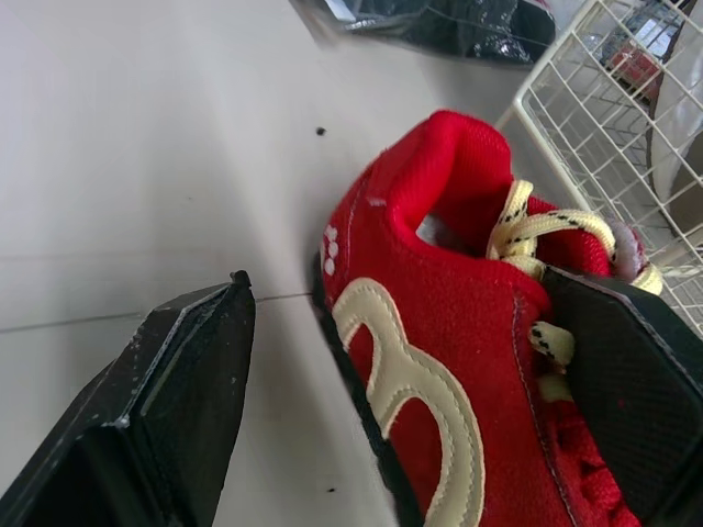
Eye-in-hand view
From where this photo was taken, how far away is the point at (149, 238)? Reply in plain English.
Judging by eye, the point at (149, 238) is 129 mm from the camera.
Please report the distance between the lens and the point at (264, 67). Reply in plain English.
The distance between the lens and the point at (264, 67) is 194 mm.
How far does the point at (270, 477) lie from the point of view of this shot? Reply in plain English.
The camera is separated from the point at (270, 477) by 101 mm.
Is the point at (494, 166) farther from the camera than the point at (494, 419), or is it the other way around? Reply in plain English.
In terms of distance to the camera, between the point at (494, 166) and the point at (494, 419) the larger belongs to the point at (494, 166).
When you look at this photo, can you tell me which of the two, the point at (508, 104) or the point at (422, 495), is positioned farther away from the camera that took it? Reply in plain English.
From the camera's viewpoint, the farther of the point at (508, 104) and the point at (422, 495) is the point at (508, 104).
